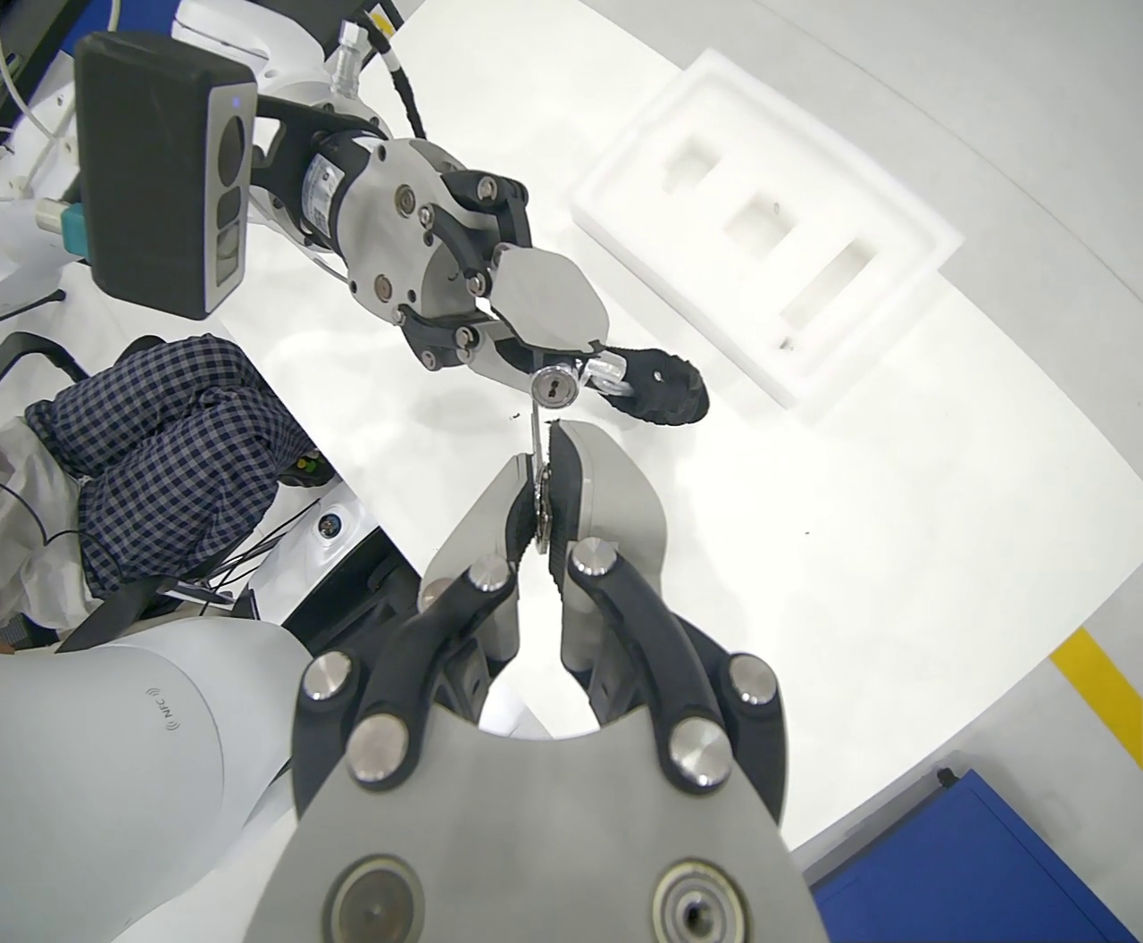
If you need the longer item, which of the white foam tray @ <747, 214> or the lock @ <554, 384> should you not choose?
the lock
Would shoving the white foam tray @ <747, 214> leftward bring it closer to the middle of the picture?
yes
